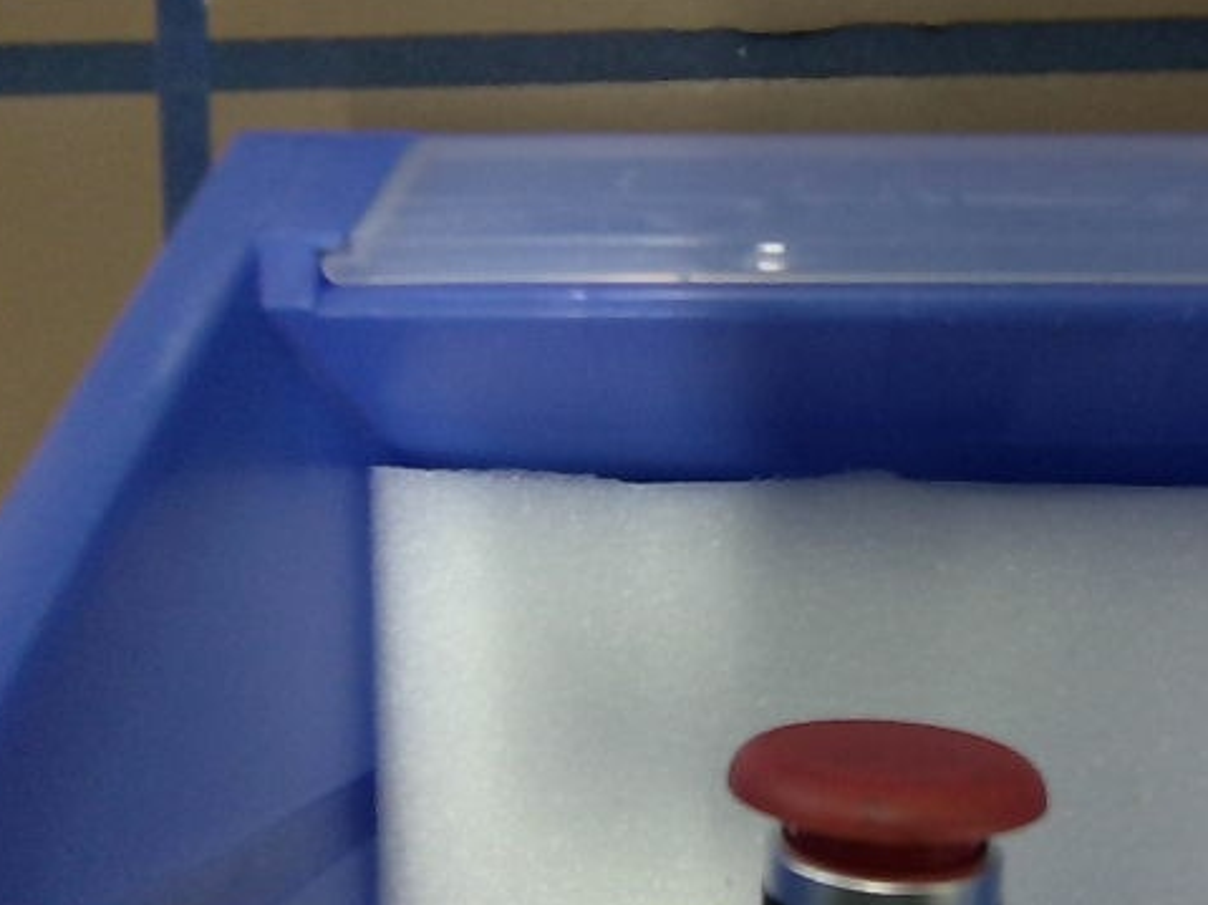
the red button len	35 millimetres
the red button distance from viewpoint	127 millimetres
